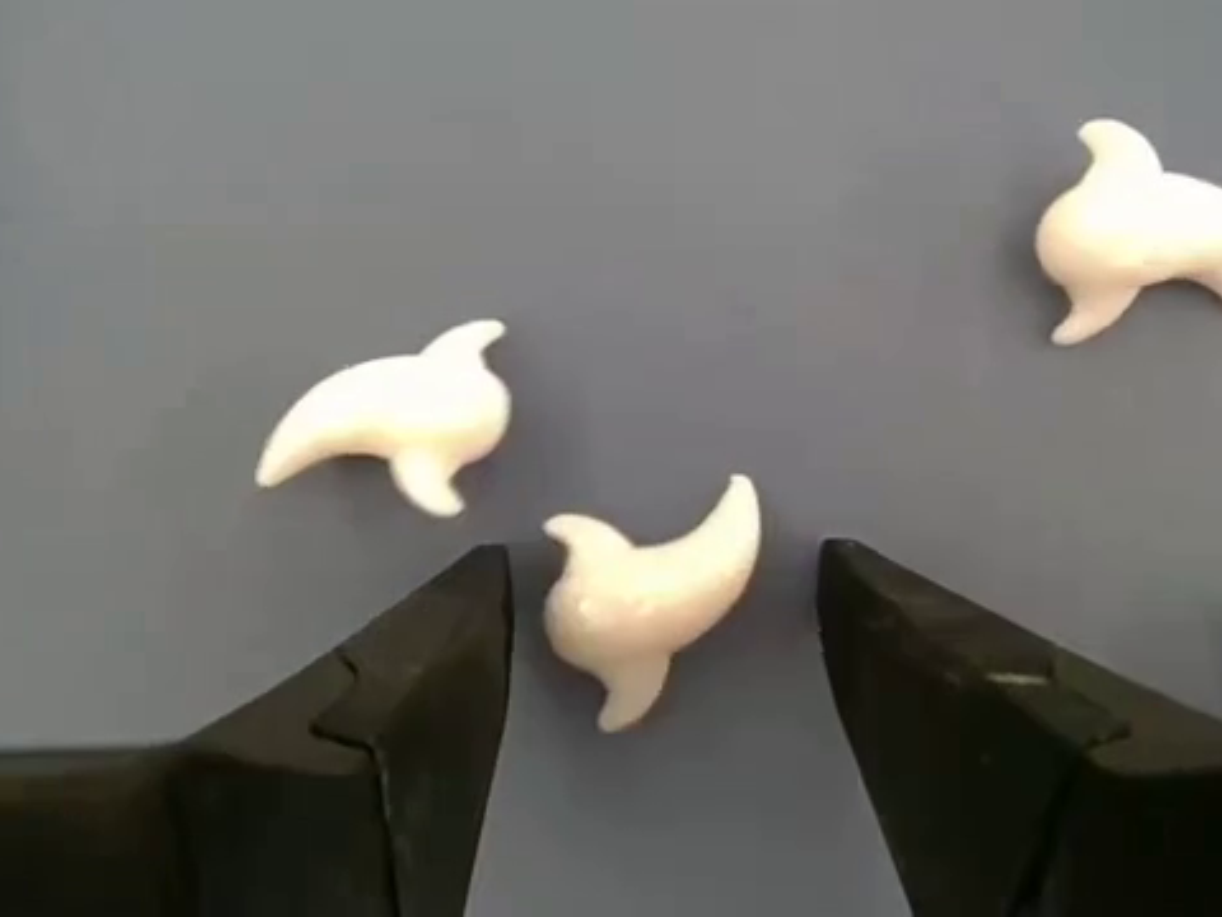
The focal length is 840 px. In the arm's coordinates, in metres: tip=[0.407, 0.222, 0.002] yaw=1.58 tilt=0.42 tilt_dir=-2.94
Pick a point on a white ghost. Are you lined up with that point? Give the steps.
White ghost: pixel (645, 612)
Spot straight below the gripper: (672, 599)
Error right in the image ~ -0.003 m
Error up in the image ~ 0.000 m
Image right, in the arm's axes = (cos(yaw), sin(yaw)) = (cos(1.58), sin(1.58)) = (-0.009, 1.000)
Image up, in the arm's axes = (-sin(yaw), cos(yaw)) = (-1.000, -0.009)
Move = error right * image right + error up * image up = -0.003 * (-0.009, 1.000) + 0.000 * (-1.000, -0.009) = (0.000, -0.003) m
Target = tip + move = (0.407, 0.222) + (0.000, -0.003) = (0.407, 0.219) m
Length of the move = sqrt(0.000**2 + (-0.003)**2) = 0.003 m
Lined up (within 0.02 m)? 0.003 < 0.02, so yes
